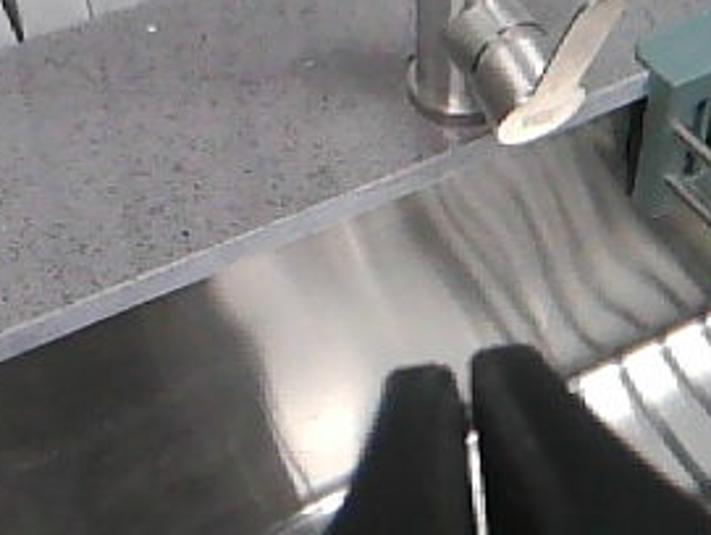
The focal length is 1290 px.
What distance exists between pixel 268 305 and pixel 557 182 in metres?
0.147

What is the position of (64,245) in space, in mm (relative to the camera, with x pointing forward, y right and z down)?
(540, -121, -9)

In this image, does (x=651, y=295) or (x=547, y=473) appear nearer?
(x=547, y=473)

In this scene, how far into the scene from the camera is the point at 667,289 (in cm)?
66.6

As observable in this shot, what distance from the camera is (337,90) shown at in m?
0.594

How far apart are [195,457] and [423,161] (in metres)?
0.171

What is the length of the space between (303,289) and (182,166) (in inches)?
2.99

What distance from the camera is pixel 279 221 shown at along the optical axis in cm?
54.3

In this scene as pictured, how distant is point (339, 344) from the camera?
600 mm

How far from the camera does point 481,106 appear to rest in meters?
0.538

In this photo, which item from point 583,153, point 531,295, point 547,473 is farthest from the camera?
point 531,295

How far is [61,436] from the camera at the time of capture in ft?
1.802

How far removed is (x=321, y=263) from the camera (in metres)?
0.562

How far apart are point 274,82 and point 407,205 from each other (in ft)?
0.301

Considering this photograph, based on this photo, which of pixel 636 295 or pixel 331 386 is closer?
pixel 331 386

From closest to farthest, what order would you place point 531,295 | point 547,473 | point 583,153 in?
1. point 547,473
2. point 583,153
3. point 531,295

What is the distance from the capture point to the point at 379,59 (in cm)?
60.7

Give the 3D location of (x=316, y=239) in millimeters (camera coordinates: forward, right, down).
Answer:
(553, -17, -12)

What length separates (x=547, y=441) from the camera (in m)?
0.095

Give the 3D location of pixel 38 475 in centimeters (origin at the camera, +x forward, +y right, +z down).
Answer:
(55.4, -13.3, 8.7)

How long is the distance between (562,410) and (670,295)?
58.6 cm

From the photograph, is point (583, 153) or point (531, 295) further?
point (531, 295)

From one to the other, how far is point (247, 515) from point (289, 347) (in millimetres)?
96
